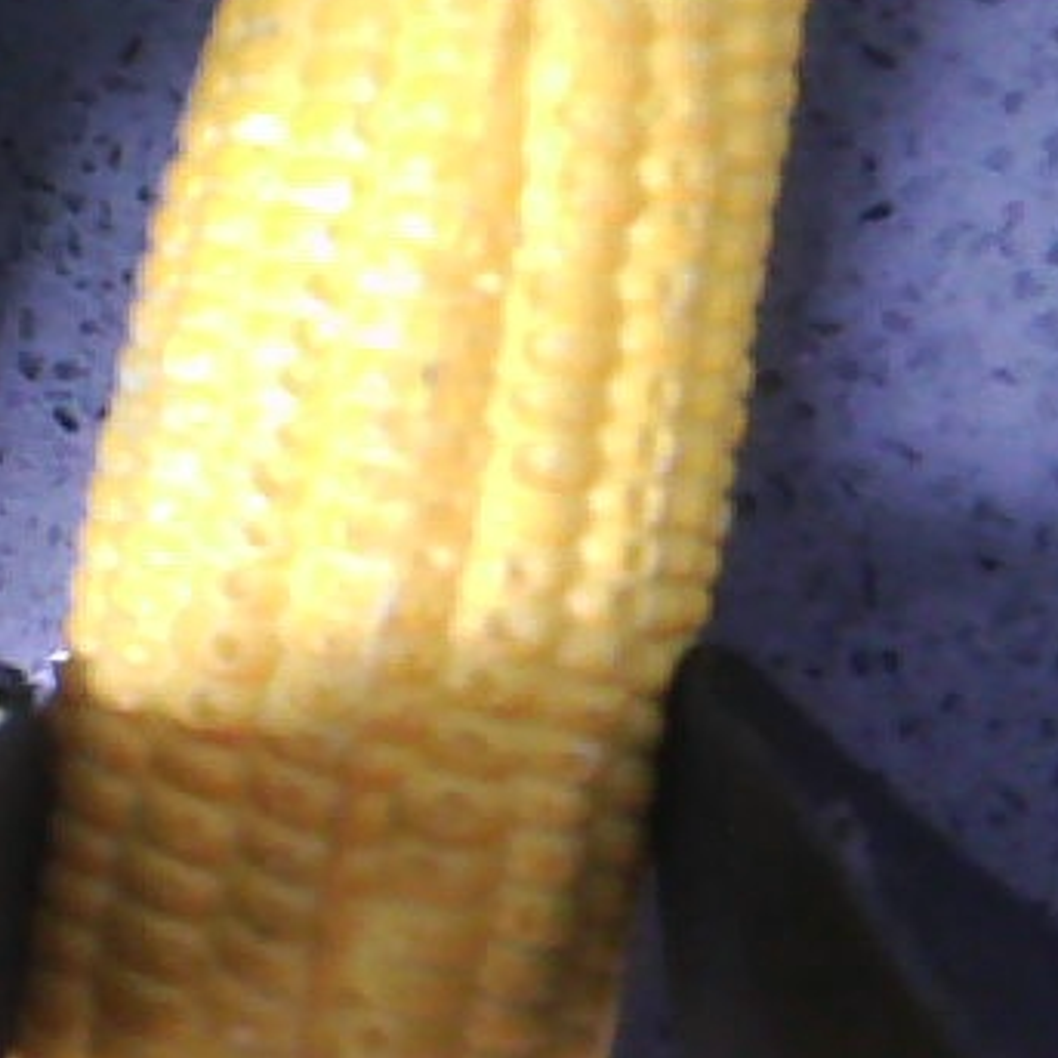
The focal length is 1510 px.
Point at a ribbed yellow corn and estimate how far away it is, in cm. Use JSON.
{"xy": [405, 529], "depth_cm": 9.8}
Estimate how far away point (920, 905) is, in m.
0.081
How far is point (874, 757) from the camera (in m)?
0.133
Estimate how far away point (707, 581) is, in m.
0.110
